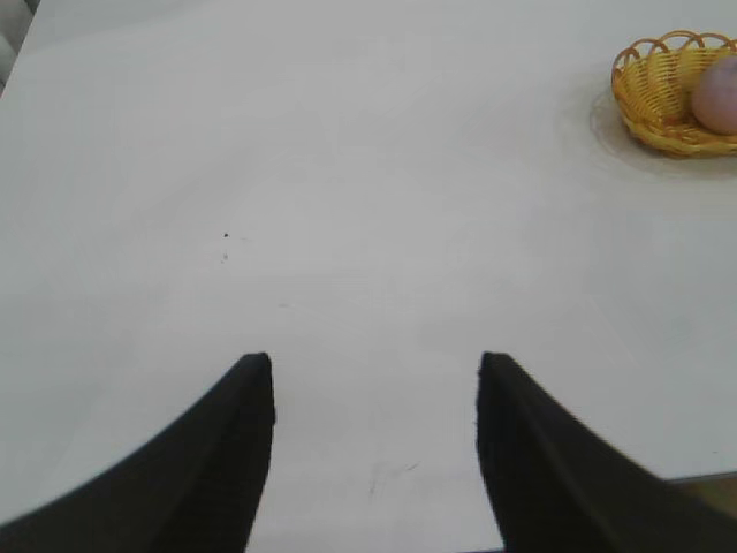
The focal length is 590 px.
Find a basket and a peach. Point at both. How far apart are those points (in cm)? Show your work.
Basket: pixel (651, 98), depth ≈ 47.4 cm
Peach: pixel (719, 96), depth ≈ 43.1 cm
Difference across the image ≈ 3.1 cm
Depth difference = 47.4 − 43.1 = 4.3 cm
Distance = √(difference across the image² + depth difference²) = √(3.1² + 4.3²) = 5.3 cm
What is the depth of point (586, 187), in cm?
44.8
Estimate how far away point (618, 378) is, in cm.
35.3
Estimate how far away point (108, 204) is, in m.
0.457
